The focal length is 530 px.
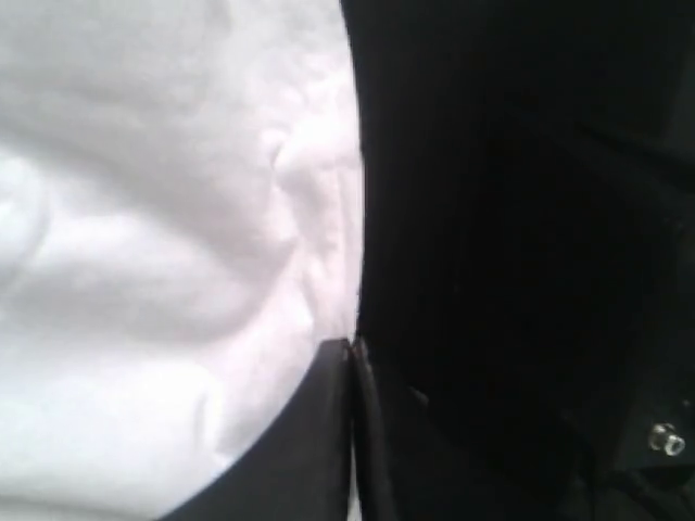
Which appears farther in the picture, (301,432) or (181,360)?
(181,360)

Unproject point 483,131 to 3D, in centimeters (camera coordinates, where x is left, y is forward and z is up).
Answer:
(-4.7, 18.4, 3.6)

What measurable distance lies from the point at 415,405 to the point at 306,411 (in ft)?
0.058

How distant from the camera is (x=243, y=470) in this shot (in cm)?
6.9

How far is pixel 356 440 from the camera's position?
0.100m

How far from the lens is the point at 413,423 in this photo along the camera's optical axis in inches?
3.20

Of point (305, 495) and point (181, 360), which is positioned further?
point (181, 360)

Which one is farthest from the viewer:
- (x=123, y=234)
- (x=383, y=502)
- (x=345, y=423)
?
(x=123, y=234)

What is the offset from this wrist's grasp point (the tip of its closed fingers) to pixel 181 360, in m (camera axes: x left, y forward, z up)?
(0.050, 0.040, -0.005)

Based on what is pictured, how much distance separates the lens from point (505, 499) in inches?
2.41

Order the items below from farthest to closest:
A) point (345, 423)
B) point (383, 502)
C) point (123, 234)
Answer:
point (123, 234)
point (345, 423)
point (383, 502)

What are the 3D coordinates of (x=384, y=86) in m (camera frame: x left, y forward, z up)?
(-0.012, 0.165, 0.046)

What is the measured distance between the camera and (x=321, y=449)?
0.074 meters

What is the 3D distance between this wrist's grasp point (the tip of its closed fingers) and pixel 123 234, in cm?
7.4

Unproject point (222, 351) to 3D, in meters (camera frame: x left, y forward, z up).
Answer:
(0.037, 0.163, -0.035)

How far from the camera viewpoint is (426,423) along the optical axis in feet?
0.268

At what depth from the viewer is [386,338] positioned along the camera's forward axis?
201 mm

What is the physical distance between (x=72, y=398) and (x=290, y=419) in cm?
9.7

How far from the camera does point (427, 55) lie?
166mm

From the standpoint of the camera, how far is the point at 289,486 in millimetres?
65

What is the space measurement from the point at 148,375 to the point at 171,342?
1.1cm

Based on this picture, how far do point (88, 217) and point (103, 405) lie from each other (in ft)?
0.178

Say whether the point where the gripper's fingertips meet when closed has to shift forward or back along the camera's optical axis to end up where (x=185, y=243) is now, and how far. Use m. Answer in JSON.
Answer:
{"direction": "forward", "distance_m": 0.034}

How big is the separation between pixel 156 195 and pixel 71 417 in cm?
6.6

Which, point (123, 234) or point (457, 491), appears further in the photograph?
point (123, 234)
